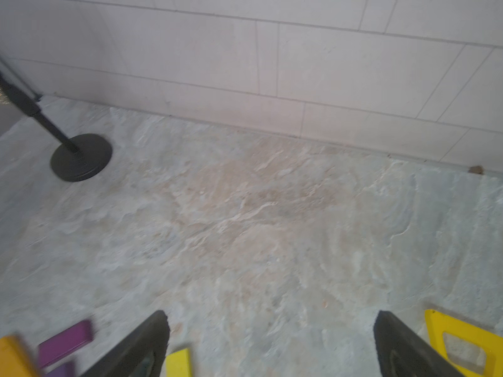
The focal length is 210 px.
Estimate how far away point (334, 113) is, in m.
0.435
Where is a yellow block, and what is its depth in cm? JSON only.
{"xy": [178, 362], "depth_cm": 28.1}
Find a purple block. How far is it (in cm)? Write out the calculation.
Position in the image: (65, 341)
Opposite edges: (59, 333), (71, 353)
Size in the image = √((71 − 59)² + (353 − 333)²) = 23 px
True size ≈ 3.3 cm
Distance from the camera = focal length × true size / size in the image = 210 × 3.3 / 23 = 30.1 cm
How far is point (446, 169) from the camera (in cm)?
44.7
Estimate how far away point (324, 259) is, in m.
0.359
